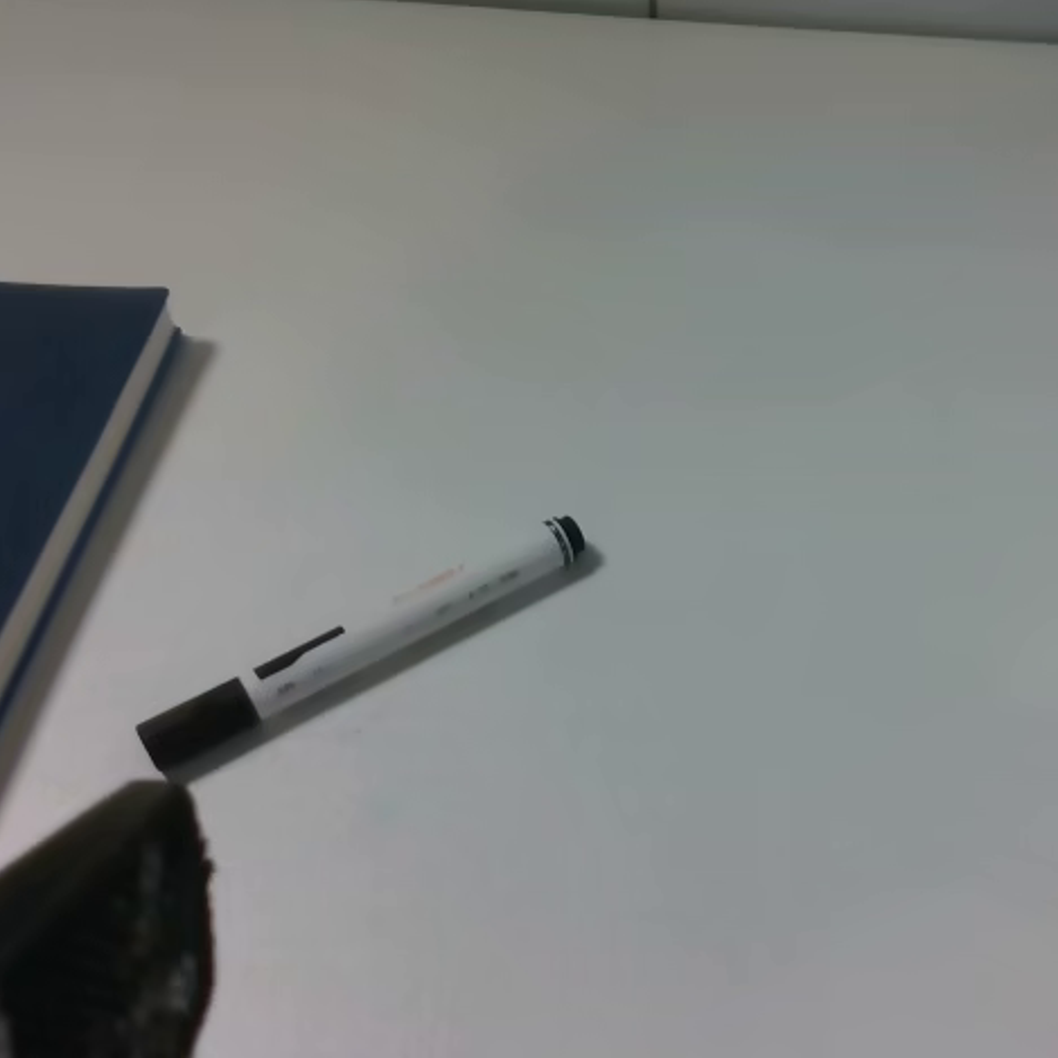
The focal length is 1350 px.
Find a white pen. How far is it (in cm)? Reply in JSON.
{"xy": [226, 709], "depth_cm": 39.8}
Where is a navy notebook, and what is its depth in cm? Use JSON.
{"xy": [62, 359], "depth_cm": 47.5}
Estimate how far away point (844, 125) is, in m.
0.607
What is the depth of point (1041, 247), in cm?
55.0
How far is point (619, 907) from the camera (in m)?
0.367
